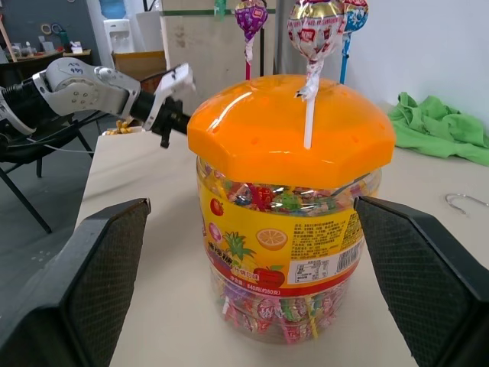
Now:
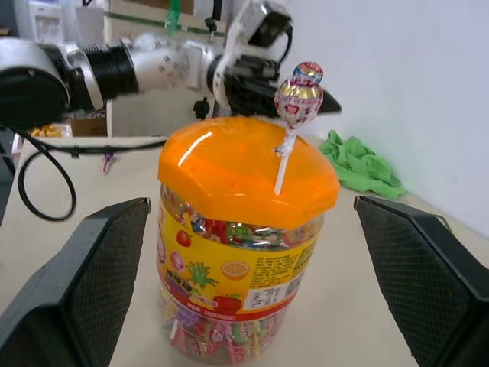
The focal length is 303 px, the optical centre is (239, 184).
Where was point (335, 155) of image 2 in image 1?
[407, 120]
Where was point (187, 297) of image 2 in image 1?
[229, 270]
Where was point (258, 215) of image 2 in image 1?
[284, 174]
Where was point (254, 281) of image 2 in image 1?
[295, 252]
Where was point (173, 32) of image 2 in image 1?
[222, 17]
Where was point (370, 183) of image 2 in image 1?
[455, 146]
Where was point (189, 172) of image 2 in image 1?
[213, 134]
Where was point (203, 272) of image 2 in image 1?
[239, 242]
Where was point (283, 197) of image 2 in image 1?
[314, 151]
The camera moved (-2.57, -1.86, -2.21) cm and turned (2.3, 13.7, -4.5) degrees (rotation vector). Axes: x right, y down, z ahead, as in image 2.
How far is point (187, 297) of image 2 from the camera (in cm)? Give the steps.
Match in image 1: (229, 270)
Lens distortion: small
Without the rotation = (229, 270) rotated by (-2.3, -13.7, 4.5) degrees = (146, 283)
Parallax in x = 146 − 187 = -41 px
Pixels from centre = 146 − 239 = -93 px
Depth = (focal length × move right − pixels from centre × move ahead) ÷ parallax = (303 × (-2.57) − (-93) × (-2.21)) ÷ (-41) = (-778.71 − 205.53) ÷ (-41) = -984.24 ÷ (-41) = 24.0 cm
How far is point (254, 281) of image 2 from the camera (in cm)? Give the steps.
Match in image 1: (295, 252)
Lens distortion: small
Without the rotation = (295, 252) rotated by (-2.3, -13.7, 4.5) degrees = (216, 265)
Parallax in x = 216 − 254 = -38 px
Pixels from centre = 216 − 239 = -23 px
Depth = (focal length × move right − pixels from centre × move ahead) ÷ parallax = (303 × (-2.57) − (-23) × (-2.21)) ÷ (-38) = (-778.71 − 50.83) ÷ (-38) = -829.54 ÷ (-38) = 21.8 cm
